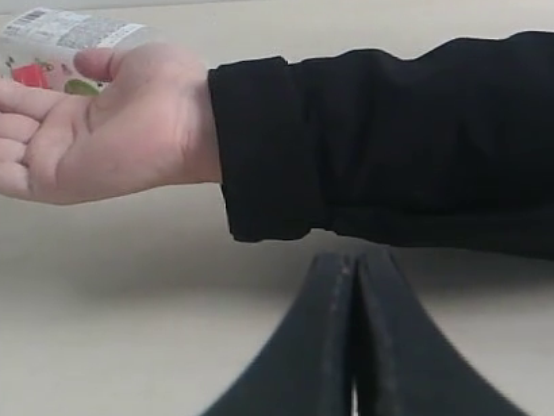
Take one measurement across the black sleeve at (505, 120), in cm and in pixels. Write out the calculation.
True size ≈ 9.5 cm
Edges: (495, 41), (522, 254)
Size in the image = √((522 - 495)² + (254 - 41)²) = 215 px
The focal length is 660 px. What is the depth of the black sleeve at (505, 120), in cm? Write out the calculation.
Distance from the camera = focal length × true size / size in the image = 660 × 9.5 / 215 = 29.2 cm
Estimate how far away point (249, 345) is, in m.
0.323
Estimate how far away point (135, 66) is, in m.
0.297
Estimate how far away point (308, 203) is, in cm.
27.3
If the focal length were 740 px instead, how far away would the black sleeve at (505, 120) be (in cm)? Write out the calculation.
Distance from the camera = focal length × true size / size in the image = 740 × 9.5 / 215 = 32.7 cm
